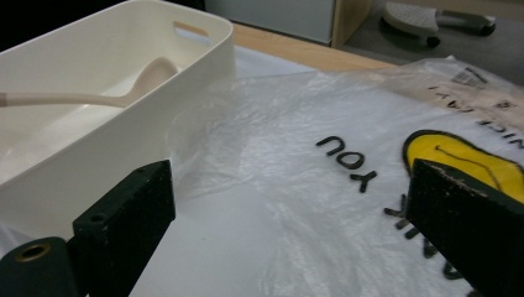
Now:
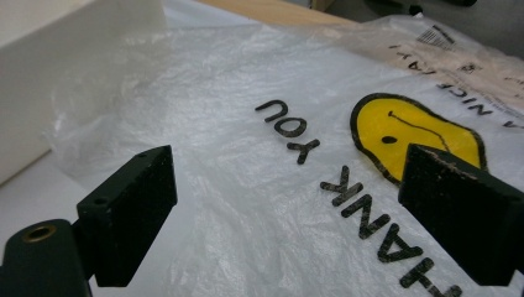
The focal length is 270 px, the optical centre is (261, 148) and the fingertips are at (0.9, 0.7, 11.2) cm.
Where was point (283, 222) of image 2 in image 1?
[355, 242]
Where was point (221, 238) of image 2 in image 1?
[303, 256]
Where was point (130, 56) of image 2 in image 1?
[215, 102]
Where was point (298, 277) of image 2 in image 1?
[375, 291]
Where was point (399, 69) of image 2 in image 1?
[440, 108]
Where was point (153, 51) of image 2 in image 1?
[232, 97]
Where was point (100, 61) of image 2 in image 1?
[197, 107]
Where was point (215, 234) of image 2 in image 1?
[297, 253]
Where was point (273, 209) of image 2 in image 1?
[345, 232]
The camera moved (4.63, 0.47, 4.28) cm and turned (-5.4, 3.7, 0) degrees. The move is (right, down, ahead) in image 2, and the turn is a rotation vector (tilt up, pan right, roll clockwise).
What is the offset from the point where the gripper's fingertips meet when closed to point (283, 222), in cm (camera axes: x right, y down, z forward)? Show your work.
Same point in image 1: (355, 242)
Lens distortion: small
Without the rotation = (355, 242) rotated by (5.4, -3.7, 0) degrees = (334, 213)
Disparity in x = 334 − 283 = 51 px
Pixels from centre = 334 − 261 = 73 px
Depth = (focal length × move right − pixels from centre × move ahead) / disparity = (270 × 4.63 − 73 × 4.28) / 51 = (1250.1 − 312.44) / 51 = 937.66 / 51 = 18.4 cm
Right of the camera = (x − centre x) × depth / focal length = (283 − 261) × 18.4 / 270 = 1.5 cm
Down from the camera = (y − centre y) × depth / focal length = (222 − 148) × 18.4 / 270 = 5.0 cm
Offset = (right, down, depth) − fingertips = (1.5, 5.0, 18.4) − (0.9, 0.7, 11.2) = (0.6, 4.3, 7.2) cm
Between the fingers? no
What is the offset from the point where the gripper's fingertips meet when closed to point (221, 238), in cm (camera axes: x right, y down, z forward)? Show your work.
Same point in image 1: (303, 256)
Lens distortion: small
Without the rotation = (303, 256) rotated by (5.4, -3.7, 0) degrees = (284, 227)
Disparity in x = 284 − 221 = 63 px
Pixels from centre = 284 − 261 = 23 px
Depth = (focal length × move right − pixels from centre × move ahead) / disparity = (270 × 4.63 − 23 × 4.28) / 63 = (1250.1 − 98.44) / 63 = 1151.66 / 63 = 18.3 cm
Right of the camera = (x − centre x) × depth / focal length = (221 − 261) × 18.3 / 270 = -2.7 cm
Down from the camera = (y − centre y) × depth / focal length = (238 − 148) × 18.3 / 270 = 6.1 cm
Offset = (right, down, depth) − fingertips = (-2.7, 6.1, 18.3) − (0.9, 0.7, 11.2) = (-3.6, 5.4, 7.1) cm
Between the fingers? no
